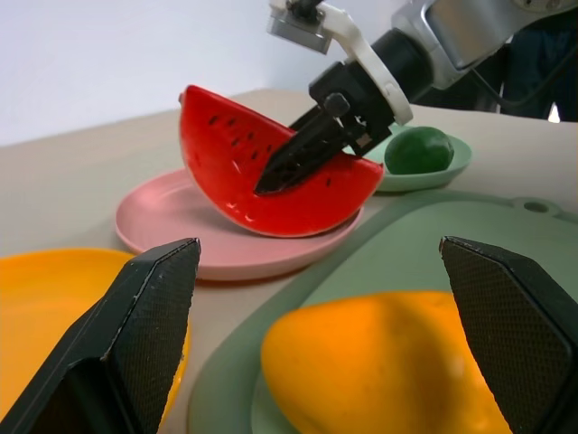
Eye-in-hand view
Input: Is the point at column 394, row 92 nearer to the point the photo was taken from than the point at column 139, row 281? Return a boolean.
Output: False
Input: Is the point at column 523, row 323 nearer to the point the photo was taken from than the point at column 325, row 349? Return a boolean.
Output: True
Input: Is the point at column 43, row 258 nearer to the point the photo was taken from than the point at column 159, row 328? Return a boolean.
Output: False
Input: From where this photo was taken, how far away is the point at column 535, row 378?
Output: 6.4 cm.
